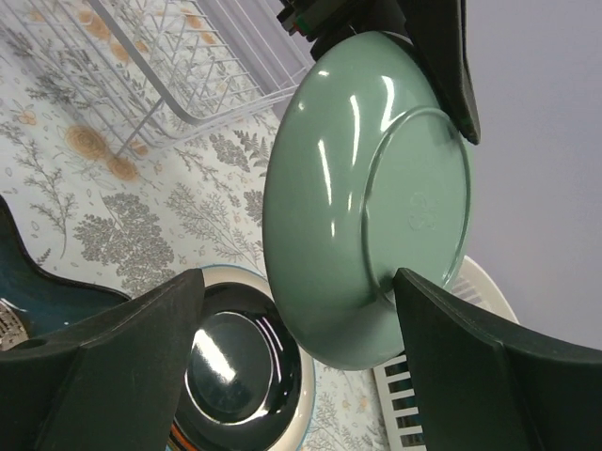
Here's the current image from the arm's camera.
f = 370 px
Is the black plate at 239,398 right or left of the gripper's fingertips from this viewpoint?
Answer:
Left.
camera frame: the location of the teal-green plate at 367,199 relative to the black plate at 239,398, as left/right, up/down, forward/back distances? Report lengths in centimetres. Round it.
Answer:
Right 8 centimetres / up 16 centimetres / back 19 centimetres.
